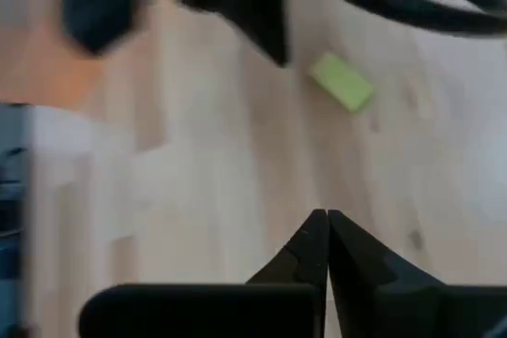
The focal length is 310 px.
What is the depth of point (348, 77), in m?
0.22
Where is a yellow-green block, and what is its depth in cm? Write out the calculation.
Pixel: (333, 74)
Edge pixels: (331, 94), (353, 69)
Size in pixels = √((353 − 331)² + (94 − 69)²) = 33 px
True size ≈ 2.3 cm
Distance = focal length × true size ÷ size in pixels = 310 × 2.3 ÷ 33 = 21.6 cm
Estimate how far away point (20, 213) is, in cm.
35.9
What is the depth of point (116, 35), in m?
0.14
